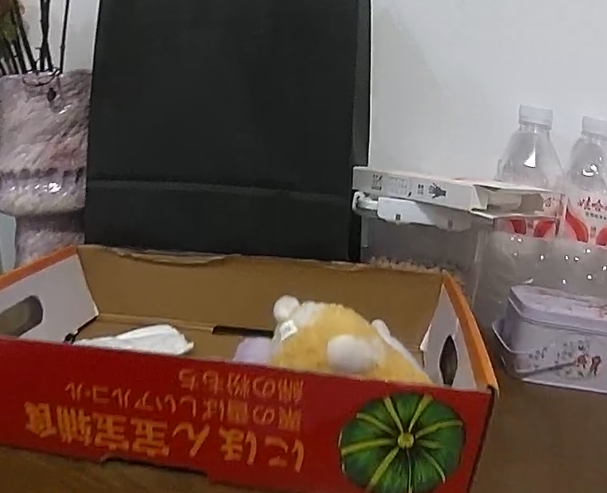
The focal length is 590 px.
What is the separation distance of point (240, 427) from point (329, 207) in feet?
0.841

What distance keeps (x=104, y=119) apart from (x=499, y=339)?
0.409 meters

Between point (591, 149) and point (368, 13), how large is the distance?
0.240 m

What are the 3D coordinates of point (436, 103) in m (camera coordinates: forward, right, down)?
(0.573, 0.131, -0.147)

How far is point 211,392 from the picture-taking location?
0.884ft

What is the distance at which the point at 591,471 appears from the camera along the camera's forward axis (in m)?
0.316

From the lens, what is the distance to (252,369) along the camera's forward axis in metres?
0.264

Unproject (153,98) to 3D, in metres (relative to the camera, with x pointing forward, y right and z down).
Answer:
(0.522, -0.132, -0.141)

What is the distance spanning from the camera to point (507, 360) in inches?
18.34

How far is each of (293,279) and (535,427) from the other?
225mm

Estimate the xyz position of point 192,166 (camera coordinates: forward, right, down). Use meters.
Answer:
(0.522, -0.097, -0.074)

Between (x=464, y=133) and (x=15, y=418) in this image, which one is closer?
(x=15, y=418)

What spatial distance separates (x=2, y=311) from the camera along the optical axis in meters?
0.390

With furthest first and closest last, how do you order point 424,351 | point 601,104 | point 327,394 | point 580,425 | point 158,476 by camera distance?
point 601,104
point 424,351
point 580,425
point 158,476
point 327,394

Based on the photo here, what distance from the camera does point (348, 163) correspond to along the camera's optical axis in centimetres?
48.1

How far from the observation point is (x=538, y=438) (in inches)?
14.03

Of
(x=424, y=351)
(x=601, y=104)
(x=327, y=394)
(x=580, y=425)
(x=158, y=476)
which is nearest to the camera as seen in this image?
(x=327, y=394)

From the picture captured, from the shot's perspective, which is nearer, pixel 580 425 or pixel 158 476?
pixel 158 476

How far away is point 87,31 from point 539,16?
491 mm

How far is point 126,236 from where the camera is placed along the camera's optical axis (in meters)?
0.546

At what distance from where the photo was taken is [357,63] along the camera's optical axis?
467mm

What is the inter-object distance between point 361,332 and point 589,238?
0.331m

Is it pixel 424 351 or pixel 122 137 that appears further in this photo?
pixel 122 137
